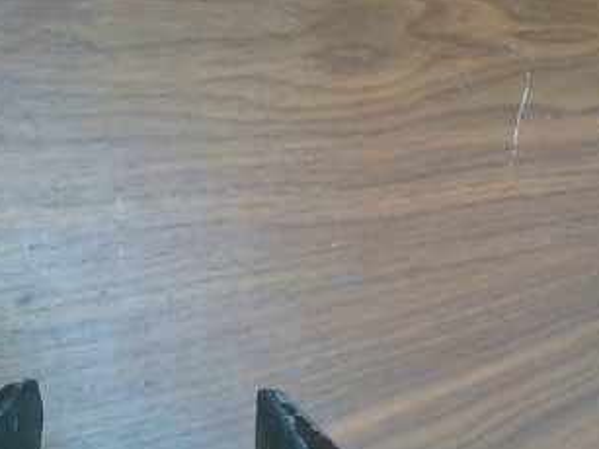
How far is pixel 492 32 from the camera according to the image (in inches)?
13.26

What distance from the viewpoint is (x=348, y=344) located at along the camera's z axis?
0.869 feet

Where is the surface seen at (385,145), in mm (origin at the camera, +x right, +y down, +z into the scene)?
(31, -29, 291)

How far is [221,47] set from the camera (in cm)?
25.7

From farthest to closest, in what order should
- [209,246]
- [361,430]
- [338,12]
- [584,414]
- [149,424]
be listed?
1. [584,414]
2. [338,12]
3. [361,430]
4. [209,246]
5. [149,424]

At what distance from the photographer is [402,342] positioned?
0.279 m

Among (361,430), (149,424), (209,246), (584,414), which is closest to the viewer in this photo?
(149,424)

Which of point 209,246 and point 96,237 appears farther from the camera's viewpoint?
point 209,246

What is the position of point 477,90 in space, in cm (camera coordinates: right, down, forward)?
(7.0, -5.3, 32.5)

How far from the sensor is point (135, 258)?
8.86 inches

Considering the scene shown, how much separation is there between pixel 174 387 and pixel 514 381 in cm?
14.7

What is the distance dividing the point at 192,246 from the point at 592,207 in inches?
7.83

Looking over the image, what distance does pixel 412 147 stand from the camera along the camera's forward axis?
0.298m

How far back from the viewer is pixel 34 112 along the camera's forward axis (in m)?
0.215

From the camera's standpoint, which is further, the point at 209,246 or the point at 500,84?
the point at 500,84

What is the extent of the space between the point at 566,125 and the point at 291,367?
0.181 m

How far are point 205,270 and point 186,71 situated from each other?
0.213 feet

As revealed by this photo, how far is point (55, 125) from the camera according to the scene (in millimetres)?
218

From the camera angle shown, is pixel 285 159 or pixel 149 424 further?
pixel 285 159

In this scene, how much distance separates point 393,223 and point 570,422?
0.385 ft

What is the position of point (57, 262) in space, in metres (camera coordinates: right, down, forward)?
(-0.069, 0.011, 0.211)

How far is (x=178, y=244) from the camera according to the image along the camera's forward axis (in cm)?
23.4
